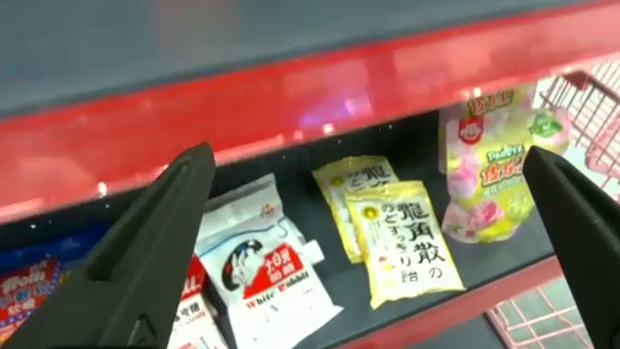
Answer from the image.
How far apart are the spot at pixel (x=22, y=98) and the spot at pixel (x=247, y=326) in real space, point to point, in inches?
About 15.4 in.
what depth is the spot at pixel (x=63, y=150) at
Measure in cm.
About 18.2 cm.
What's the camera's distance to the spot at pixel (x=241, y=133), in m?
About 0.199 m.
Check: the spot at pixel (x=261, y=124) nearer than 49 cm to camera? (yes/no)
Yes.
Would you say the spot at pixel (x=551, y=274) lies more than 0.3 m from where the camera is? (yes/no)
Yes.
